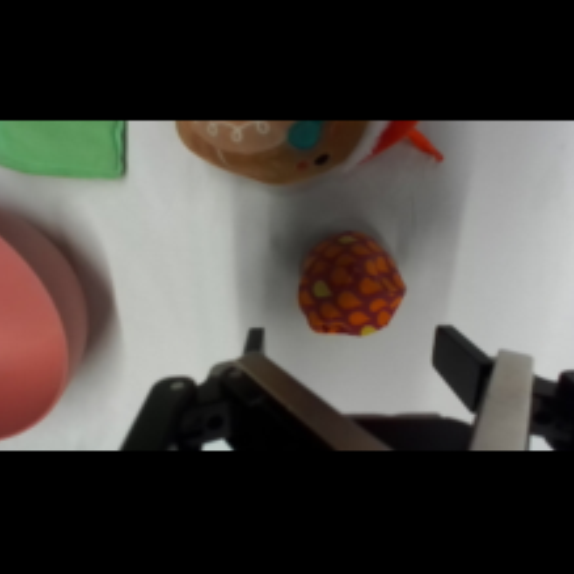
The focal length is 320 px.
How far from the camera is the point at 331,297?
182 mm

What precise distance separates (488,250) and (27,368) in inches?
14.36

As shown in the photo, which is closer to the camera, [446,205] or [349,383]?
[446,205]

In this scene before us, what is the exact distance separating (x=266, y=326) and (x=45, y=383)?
0.168m

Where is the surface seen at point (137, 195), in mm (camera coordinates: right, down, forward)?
(-103, -63, 219)

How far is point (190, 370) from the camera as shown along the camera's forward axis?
10.41 inches

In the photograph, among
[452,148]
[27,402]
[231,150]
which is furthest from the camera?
[27,402]

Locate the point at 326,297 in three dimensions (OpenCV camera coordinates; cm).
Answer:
(2.3, 0.6, 18.3)

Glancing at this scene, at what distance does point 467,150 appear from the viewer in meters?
0.208

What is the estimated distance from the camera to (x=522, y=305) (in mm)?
242

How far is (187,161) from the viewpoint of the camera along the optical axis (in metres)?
0.212

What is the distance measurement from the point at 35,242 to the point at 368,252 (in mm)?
206

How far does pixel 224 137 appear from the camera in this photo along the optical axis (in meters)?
0.144

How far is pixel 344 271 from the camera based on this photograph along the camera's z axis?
0.181 meters

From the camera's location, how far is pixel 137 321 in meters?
0.250

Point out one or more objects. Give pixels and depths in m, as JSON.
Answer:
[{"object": "brown speckled toy", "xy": [268, 148], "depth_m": 0.147}, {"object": "red ball", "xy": [352, 284], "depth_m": 0.179}, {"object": "pink-red bowl", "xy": [24, 326], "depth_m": 0.250}, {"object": "white table", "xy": [190, 255], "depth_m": 0.232}]

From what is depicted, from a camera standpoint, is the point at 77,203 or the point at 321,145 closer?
the point at 321,145

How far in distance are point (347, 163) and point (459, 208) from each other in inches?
3.93
